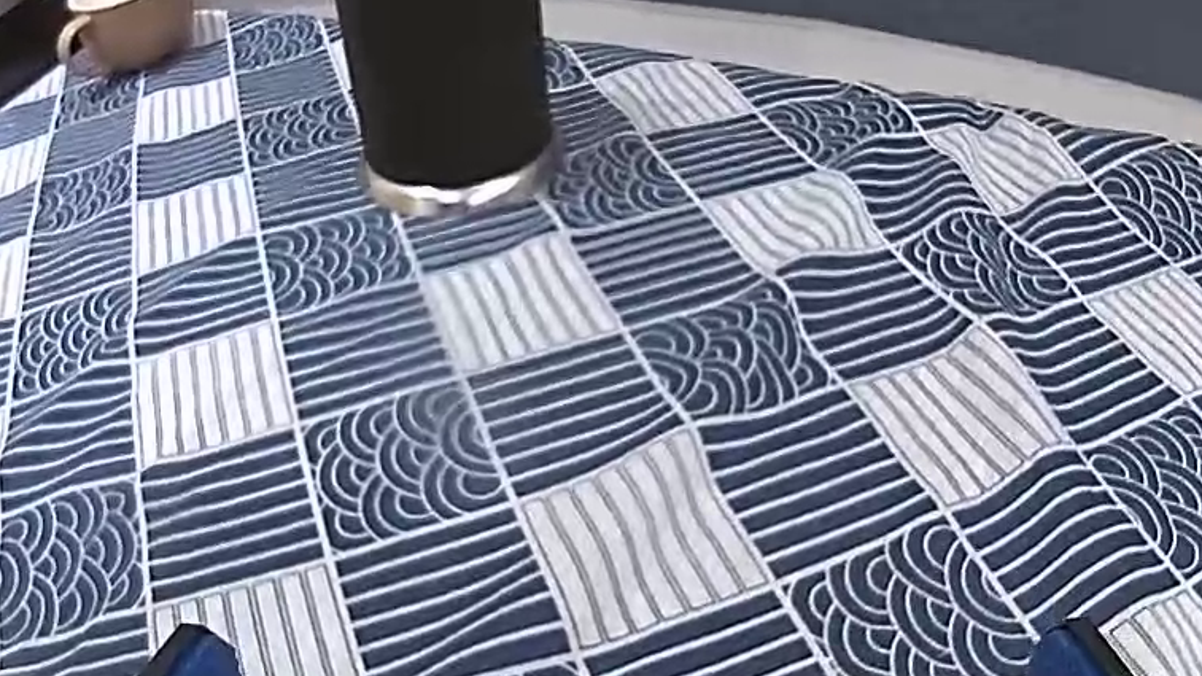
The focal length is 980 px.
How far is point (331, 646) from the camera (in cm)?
32.5
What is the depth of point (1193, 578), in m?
0.323
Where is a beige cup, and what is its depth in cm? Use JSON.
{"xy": [132, 21], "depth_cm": 64.4}
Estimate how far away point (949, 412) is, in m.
0.393
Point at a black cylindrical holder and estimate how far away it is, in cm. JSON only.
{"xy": [442, 7], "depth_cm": 43.9}
